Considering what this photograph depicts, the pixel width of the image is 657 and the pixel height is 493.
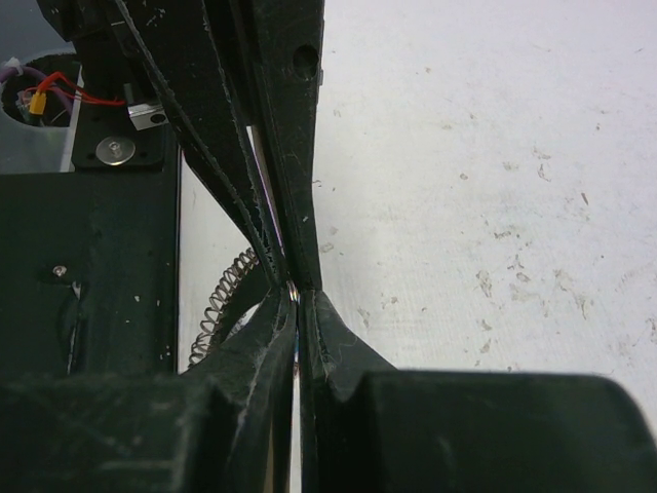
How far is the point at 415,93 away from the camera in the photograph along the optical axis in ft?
1.442

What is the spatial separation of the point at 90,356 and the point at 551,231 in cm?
36.2

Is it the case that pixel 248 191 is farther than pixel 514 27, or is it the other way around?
pixel 514 27

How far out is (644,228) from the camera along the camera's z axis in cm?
39.5

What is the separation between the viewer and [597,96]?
47.7 cm

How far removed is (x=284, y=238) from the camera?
5.78 inches

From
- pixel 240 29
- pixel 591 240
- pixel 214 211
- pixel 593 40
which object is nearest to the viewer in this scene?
pixel 240 29

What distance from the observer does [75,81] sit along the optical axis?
1.270 ft

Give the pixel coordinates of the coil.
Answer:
(224, 298)

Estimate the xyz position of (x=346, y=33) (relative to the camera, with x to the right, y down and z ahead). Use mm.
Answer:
(19, -226, 473)

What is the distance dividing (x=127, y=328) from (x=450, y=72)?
15.32 inches

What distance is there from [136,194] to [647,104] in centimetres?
51.7

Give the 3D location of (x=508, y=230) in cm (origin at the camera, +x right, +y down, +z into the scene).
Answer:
(14.7, -1.3, 37.3)

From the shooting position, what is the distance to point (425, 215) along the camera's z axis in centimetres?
36.9

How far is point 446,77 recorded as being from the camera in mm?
459

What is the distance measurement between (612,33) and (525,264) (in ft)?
1.209

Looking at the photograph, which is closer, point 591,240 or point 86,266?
point 86,266

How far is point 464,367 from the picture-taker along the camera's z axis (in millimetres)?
309
